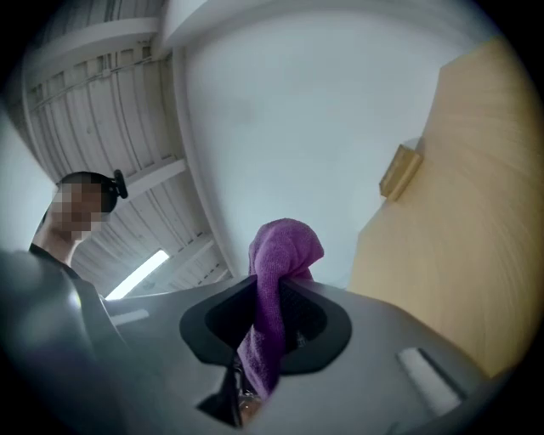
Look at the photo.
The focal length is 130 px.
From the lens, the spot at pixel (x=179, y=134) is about 1.02 m away.
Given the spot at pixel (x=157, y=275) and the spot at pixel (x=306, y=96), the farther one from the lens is the spot at pixel (x=157, y=275).
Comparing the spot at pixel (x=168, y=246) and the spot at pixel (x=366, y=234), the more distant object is the spot at pixel (x=168, y=246).
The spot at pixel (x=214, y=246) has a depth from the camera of 2.79 m.
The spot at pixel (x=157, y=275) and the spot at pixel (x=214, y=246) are 1.34 m apart.
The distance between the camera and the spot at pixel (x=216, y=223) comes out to 2.03 m.
